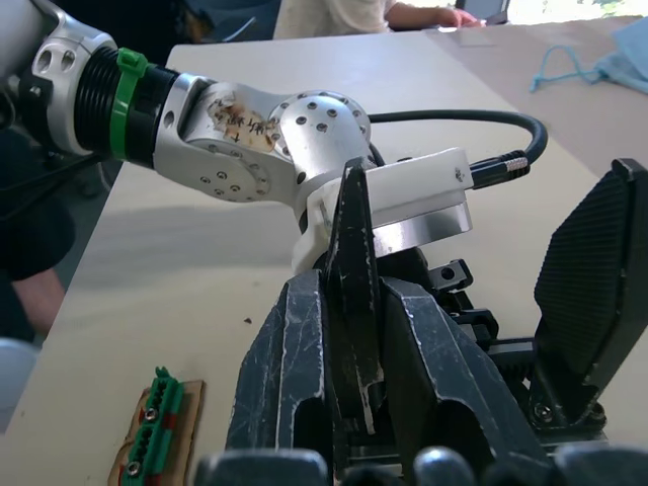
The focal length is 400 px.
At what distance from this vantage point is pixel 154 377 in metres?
0.19

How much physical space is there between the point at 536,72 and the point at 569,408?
47.1 cm

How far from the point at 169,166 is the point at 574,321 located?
0.20m

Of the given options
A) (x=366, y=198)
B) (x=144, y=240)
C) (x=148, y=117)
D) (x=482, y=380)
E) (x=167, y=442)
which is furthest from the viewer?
(x=144, y=240)

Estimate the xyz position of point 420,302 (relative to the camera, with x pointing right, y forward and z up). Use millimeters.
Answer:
(19, 79, -13)

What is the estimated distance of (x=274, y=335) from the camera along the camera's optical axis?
0.232 ft

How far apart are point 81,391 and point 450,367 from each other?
19.4cm

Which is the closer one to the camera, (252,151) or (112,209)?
(252,151)

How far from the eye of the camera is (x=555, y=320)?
0.345 feet

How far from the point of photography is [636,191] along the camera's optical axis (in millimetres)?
77

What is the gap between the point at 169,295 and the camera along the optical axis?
23.3cm

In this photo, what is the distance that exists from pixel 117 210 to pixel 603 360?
30.6 cm

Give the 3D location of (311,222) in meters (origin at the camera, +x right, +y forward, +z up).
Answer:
(-0.005, 0.158, 0.007)

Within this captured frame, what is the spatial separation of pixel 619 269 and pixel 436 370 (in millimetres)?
49

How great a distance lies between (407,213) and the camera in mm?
118

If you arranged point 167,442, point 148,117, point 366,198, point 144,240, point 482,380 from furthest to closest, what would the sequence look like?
point 144,240, point 148,117, point 167,442, point 366,198, point 482,380

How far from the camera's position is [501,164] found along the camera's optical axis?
13.6cm

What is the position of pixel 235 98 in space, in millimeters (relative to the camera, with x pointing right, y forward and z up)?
(-48, 212, 76)

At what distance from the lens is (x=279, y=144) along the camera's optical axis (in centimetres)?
20.7

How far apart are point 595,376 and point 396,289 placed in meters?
0.05

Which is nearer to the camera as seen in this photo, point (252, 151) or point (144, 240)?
point (252, 151)

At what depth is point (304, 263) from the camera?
6.91 inches

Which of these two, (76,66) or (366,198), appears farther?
(76,66)
